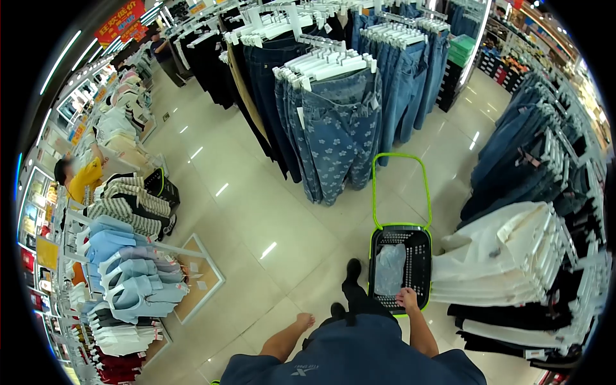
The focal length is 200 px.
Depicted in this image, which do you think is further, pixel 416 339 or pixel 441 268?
pixel 441 268

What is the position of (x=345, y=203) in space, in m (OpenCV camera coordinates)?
(0.229, -0.031, 1.651)

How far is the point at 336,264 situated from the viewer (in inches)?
59.00

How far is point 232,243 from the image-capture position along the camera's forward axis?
1735 millimetres

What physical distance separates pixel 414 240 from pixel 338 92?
1051 mm

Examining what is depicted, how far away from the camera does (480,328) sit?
648 mm

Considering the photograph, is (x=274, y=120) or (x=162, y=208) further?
(x=162, y=208)

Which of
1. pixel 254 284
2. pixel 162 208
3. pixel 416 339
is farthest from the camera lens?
pixel 254 284

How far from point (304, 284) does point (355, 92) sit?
4.383 ft

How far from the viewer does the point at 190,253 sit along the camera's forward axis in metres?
1.550

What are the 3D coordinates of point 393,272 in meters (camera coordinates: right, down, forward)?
(0.565, 0.495, 1.343)

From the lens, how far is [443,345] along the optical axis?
1.173 meters

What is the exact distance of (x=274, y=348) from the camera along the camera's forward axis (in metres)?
0.395

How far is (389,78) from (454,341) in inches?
78.27

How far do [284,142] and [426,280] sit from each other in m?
1.138

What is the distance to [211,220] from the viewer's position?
6.076 feet

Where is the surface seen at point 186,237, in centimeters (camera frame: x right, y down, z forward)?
(-141.7, 33.3, 175.7)

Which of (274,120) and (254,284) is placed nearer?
(274,120)

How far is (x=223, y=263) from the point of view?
164.0 cm

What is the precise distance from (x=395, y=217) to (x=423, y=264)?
1.690 ft

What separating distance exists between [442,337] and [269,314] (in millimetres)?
1530

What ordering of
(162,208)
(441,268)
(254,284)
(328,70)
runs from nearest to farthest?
(328,70), (441,268), (162,208), (254,284)

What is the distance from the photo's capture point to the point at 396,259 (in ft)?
4.546
